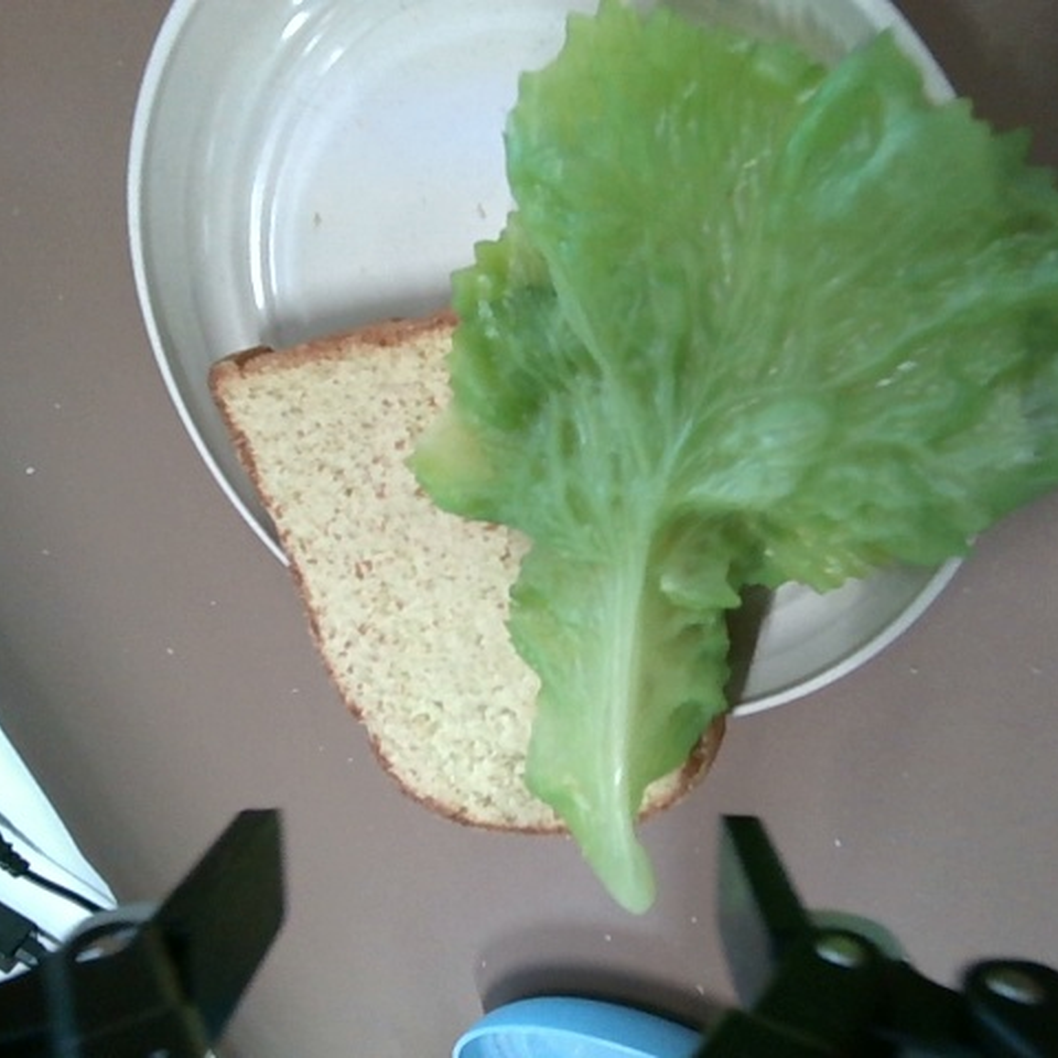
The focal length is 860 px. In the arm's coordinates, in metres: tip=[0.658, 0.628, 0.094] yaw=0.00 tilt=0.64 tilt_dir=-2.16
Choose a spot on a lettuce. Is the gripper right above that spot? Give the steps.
Lettuce: pixel (781, 336)
Going straight down, the gripper lands at: (562, 735)
Error right in the picture ≈ 0.030 m
Error up in the picture ≈ 0.085 m
Picture right, in the arm's axes = (cos(yaw), sin(yaw)) = (cos(0.00), sin(0.00)) = (1.000, 0.000)
Picture up, in the arm's axes = (-sin(yaw), cos(yaw)) = (0.000, 1.000)
Move = error right × picture right + error up × picture up = 0.030 × (1.000, 0.000) + 0.085 × (0.000, 1.000) = (0.030, 0.085) m
New position = tip + move = (0.658, 0.628) + (0.030, 0.085) = (0.688, 0.713) m
Distance to move = √(0.030² + 0.085²) = 0.090 m
Lined up (within 0.02 m)? 0.090 ≥ 0.02, so no
